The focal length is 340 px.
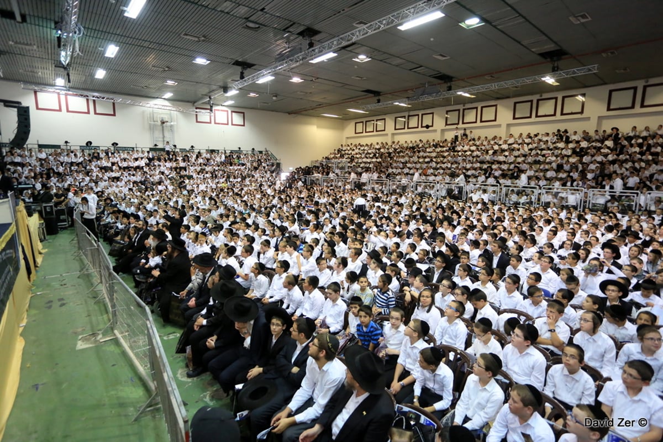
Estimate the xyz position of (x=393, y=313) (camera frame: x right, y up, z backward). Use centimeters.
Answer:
(68, -103, -375)

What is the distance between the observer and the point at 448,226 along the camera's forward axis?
8688mm

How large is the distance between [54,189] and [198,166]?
320 inches

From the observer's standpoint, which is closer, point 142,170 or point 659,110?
point 659,110

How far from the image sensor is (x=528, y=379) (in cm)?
322

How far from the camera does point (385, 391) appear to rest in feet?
8.97

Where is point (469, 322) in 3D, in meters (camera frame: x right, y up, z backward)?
(1.64, -1.21, -4.01)

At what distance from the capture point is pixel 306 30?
10430 millimetres

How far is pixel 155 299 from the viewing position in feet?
20.8

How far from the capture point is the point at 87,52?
40.4 feet

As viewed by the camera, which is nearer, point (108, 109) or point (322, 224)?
point (322, 224)

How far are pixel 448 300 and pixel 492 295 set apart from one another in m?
0.76

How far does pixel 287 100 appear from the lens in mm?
22188

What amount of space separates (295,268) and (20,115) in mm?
10752

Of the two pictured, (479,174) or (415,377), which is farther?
(479,174)

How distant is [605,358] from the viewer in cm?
338

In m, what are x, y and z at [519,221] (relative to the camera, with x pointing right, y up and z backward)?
(5.38, -0.02, -9.66)

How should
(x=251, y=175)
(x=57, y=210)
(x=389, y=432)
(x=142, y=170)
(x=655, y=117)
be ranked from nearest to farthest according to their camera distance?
(x=389, y=432)
(x=57, y=210)
(x=655, y=117)
(x=142, y=170)
(x=251, y=175)

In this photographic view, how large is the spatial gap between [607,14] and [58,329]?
13.9m

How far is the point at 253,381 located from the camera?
3.43 metres

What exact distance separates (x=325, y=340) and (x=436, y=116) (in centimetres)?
2362

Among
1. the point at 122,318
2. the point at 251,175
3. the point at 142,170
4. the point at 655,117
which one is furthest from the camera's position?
the point at 251,175

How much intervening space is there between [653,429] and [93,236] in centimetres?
881
